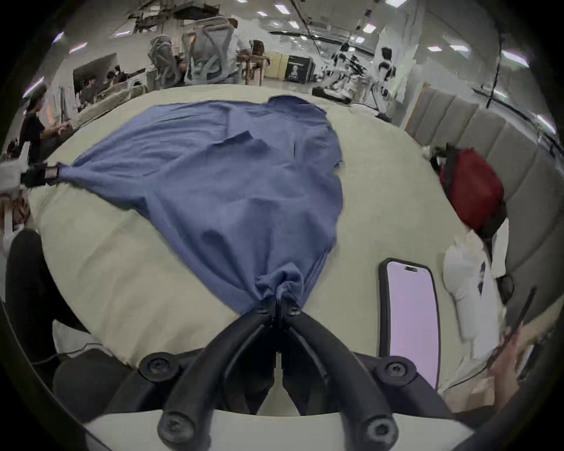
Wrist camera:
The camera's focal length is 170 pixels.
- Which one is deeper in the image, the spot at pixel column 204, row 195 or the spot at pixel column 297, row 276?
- The spot at pixel column 204, row 195.
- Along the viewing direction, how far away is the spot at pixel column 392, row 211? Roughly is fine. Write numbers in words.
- Twenty-one centimetres.
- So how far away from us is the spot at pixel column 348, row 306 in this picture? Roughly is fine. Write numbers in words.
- Twelve centimetres.
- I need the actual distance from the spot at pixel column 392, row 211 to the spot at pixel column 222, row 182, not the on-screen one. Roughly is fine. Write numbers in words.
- Twenty-three centimetres.
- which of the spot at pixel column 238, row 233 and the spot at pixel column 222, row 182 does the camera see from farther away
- The spot at pixel column 222, row 182.
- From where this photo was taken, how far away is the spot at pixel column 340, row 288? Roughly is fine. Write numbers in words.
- Thirteen centimetres.
